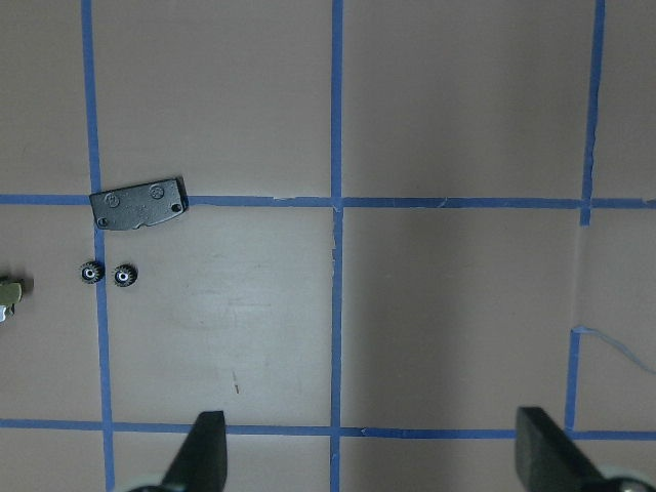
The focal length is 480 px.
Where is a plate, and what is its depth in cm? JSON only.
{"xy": [140, 205], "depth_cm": 46.4}
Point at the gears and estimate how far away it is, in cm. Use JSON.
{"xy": [91, 272], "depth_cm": 47.7}
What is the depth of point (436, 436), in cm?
49.6
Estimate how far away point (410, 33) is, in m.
0.45
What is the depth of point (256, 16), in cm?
44.9
